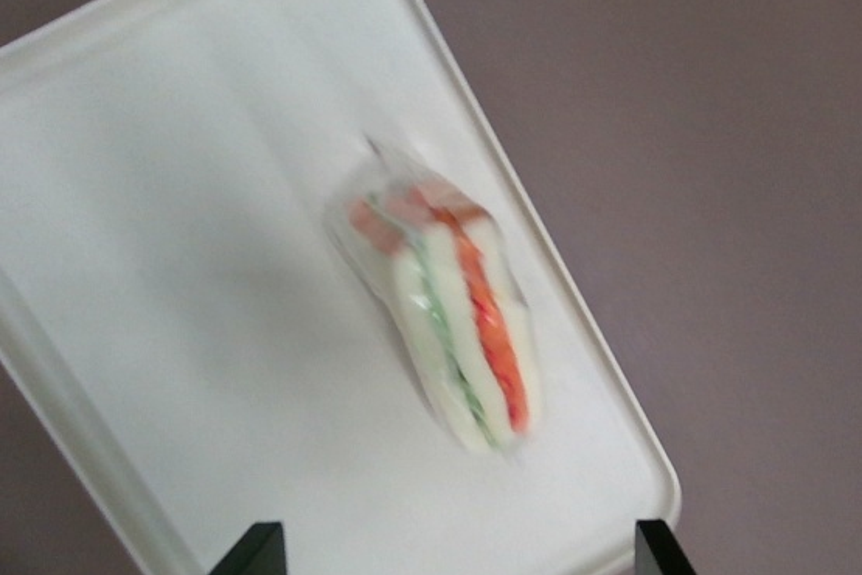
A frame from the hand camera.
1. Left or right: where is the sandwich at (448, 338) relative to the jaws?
Left
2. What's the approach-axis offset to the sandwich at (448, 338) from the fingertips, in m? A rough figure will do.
0.11 meters
